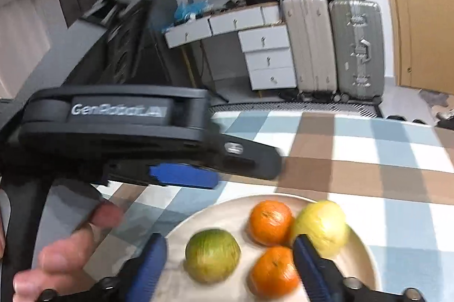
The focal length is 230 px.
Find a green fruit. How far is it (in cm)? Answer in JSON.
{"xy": [214, 252], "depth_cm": 17.0}
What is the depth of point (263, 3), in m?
1.165
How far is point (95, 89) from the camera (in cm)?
6.7
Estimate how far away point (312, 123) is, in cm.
36.9
